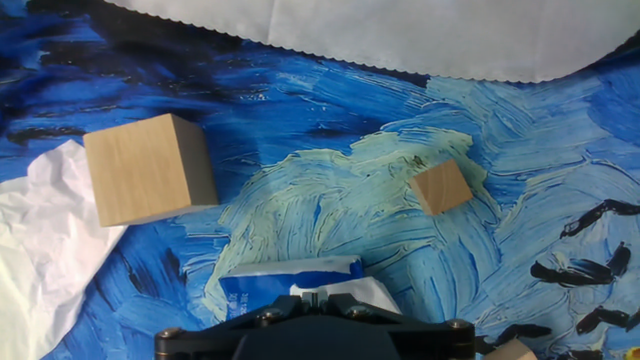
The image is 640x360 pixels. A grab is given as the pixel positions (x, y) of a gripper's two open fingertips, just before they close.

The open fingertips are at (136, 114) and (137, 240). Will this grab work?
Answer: Yes

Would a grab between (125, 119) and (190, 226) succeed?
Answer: Yes

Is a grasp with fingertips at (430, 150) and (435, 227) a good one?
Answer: Yes

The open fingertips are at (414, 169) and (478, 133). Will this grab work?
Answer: No

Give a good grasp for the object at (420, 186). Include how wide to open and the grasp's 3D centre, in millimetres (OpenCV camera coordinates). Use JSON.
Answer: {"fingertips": [[403, 204], [469, 172]], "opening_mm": 52, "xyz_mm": [81, 9, 323]}

